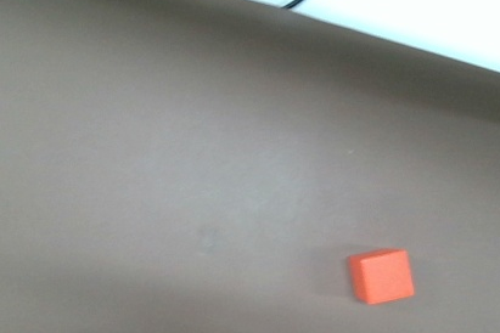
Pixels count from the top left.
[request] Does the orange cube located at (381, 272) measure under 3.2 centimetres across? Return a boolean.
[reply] false
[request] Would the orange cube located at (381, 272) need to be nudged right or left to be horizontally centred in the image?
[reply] left
